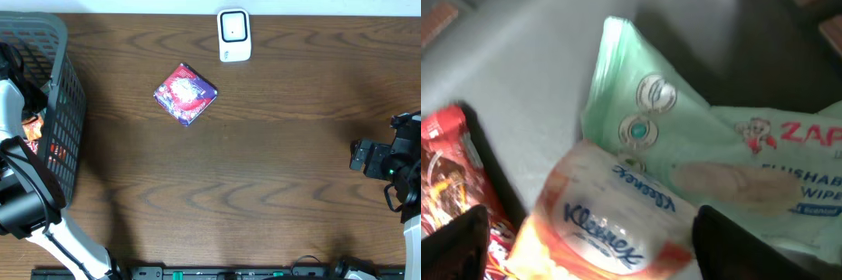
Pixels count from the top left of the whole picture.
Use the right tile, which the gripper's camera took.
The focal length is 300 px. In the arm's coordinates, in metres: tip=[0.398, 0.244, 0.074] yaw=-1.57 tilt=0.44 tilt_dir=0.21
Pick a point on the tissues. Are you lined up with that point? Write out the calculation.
Tissues: pixel (602, 217)
Where the gripper would land: (587, 221)
Error right in the image ~ 0.005 m
Error up in the image ~ 0.002 m
Image right, in the arm's axes = (cos(yaw), sin(yaw)) = (cos(-1.57), sin(-1.57)) = (0.001, -1.000)
Image up, in the arm's axes = (-sin(yaw), cos(yaw)) = (1.000, 0.001)
Move = error right * image right + error up * image up = 0.005 * (0.001, -1.000) + 0.002 * (1.000, 0.001) = (0.002, -0.005) m
New position = tip + move = (0.398, 0.244) + (0.002, -0.005) = (0.400, 0.239) m
Distance to move = sqrt(0.002**2 + (-0.005)**2) = 0.005 m
Lined up (within 0.02 m)? 0.005 < 0.02, so yes
